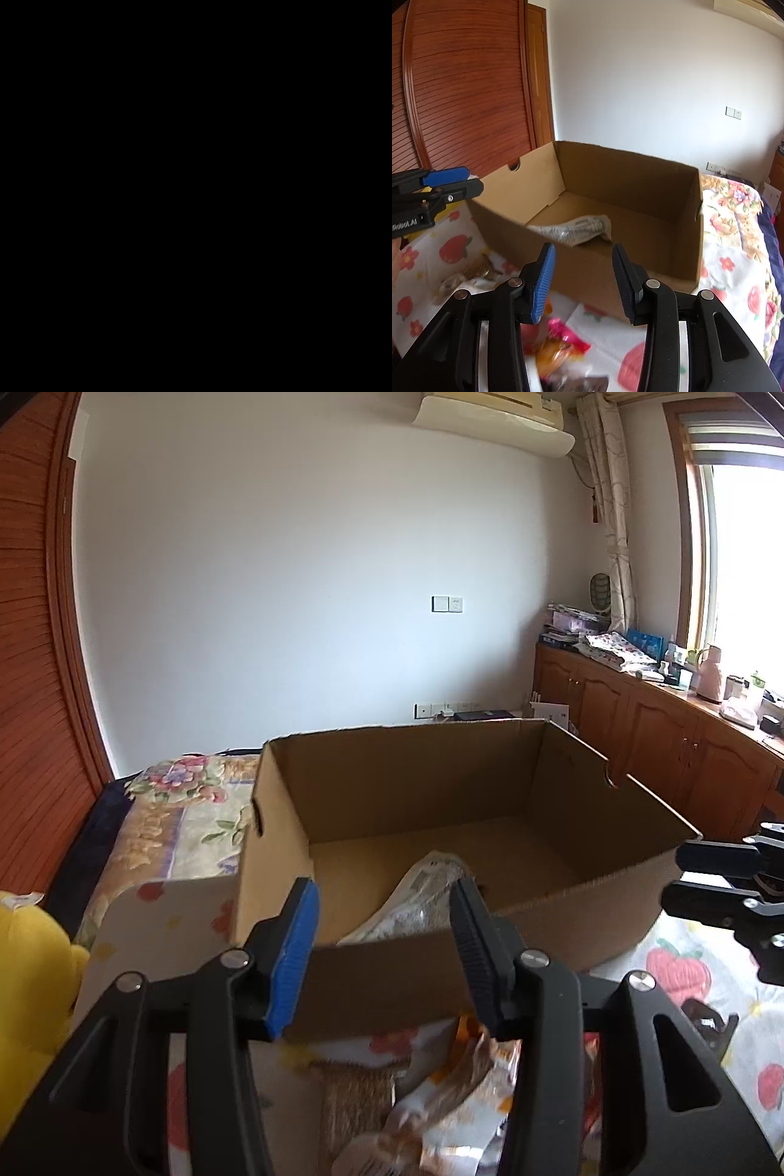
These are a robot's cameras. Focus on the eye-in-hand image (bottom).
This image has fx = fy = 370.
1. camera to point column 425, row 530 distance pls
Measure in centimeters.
155.1
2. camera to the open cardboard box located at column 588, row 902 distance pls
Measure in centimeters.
17.5
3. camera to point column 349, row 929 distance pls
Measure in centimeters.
29.6
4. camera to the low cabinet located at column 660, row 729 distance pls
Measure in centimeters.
125.6
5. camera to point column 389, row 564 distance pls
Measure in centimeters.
161.6
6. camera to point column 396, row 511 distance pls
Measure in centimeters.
147.3
